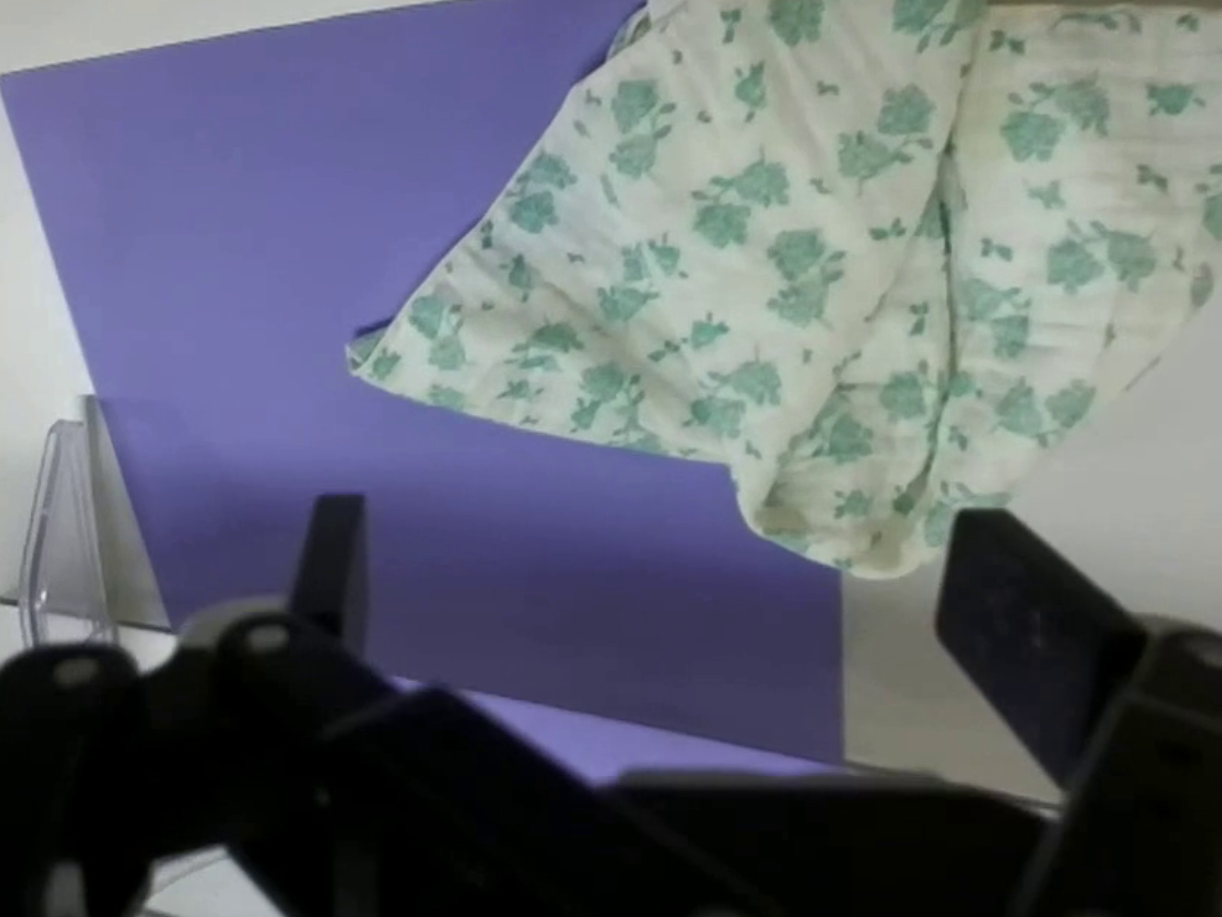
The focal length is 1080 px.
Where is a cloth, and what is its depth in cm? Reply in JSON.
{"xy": [776, 207], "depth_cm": 28.4}
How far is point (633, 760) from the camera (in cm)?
42.5
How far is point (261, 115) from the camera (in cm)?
34.0
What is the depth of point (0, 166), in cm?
36.4
